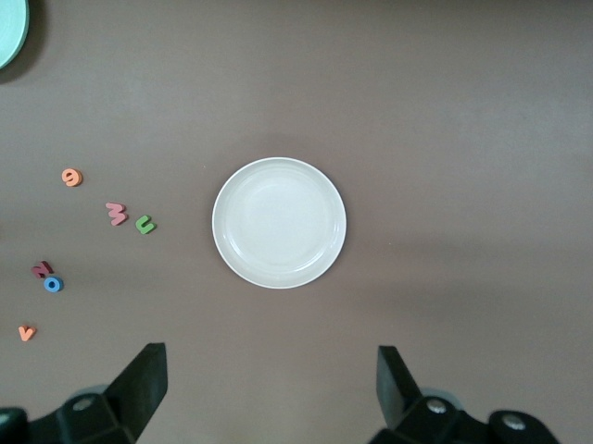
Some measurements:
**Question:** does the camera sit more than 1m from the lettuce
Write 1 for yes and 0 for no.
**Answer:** I can't spot any lettuce.

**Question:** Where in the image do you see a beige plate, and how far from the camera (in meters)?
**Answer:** x=279, y=222, 0.548m

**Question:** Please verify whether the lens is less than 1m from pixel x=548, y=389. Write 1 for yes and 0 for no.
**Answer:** 1

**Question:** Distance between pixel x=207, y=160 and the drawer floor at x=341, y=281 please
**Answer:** No drawer floor in view, so I can't say.

